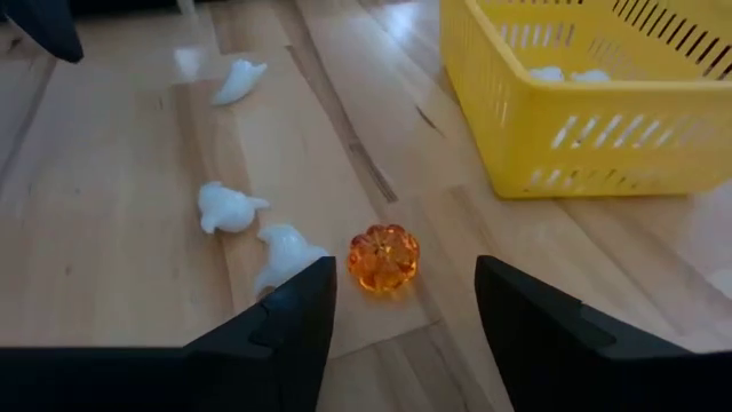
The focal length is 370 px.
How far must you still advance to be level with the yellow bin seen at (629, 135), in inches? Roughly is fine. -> 1
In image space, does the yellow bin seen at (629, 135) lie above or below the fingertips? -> above
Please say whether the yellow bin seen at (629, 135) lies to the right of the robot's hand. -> yes
